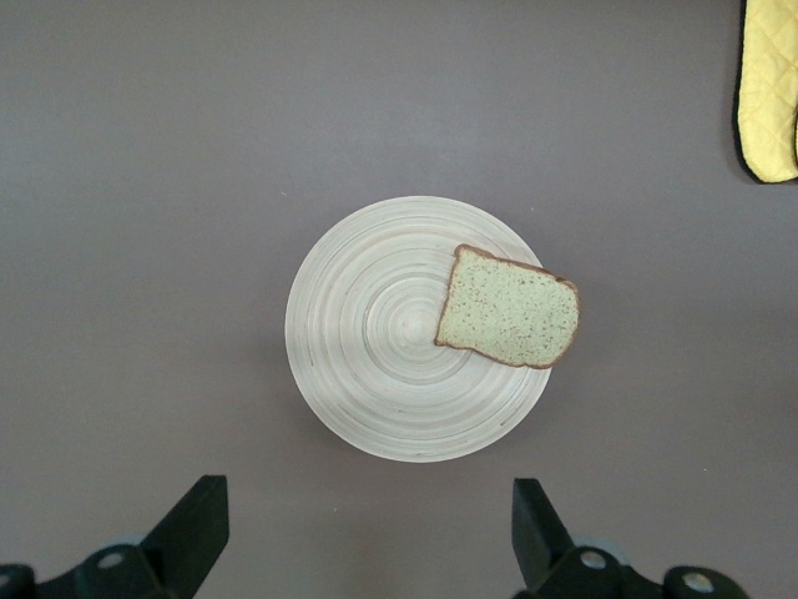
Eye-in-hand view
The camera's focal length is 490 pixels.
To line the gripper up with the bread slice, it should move 126 millimeters right and 23 millimeters up.
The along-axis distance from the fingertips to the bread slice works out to 355 millimeters.
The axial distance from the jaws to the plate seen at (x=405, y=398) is 395 millimeters.
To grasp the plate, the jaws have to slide right.
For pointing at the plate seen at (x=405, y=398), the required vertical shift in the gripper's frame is down.
